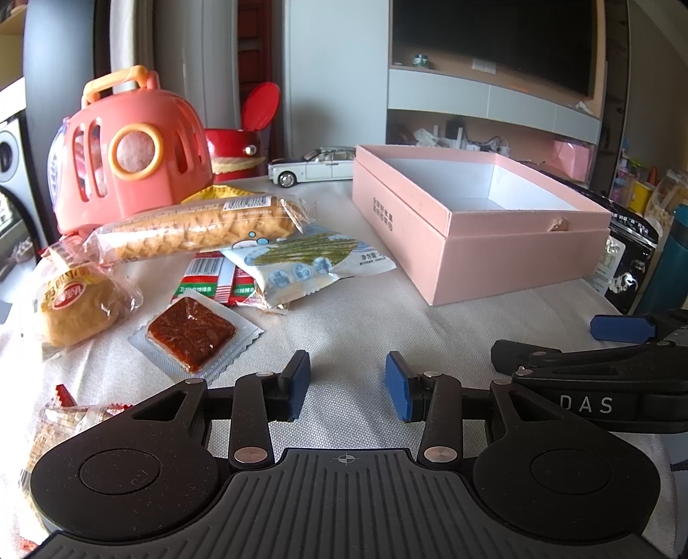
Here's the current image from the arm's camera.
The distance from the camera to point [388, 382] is 141 mm.
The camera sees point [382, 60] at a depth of 1156 mm.
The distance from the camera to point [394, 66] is 1188 mm.
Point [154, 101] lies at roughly 249 mm from the camera.
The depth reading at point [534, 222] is 194 mm.
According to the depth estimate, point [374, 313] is 203 mm from the camera.
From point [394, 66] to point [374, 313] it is 1410 mm.
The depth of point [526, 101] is 1405 mm.
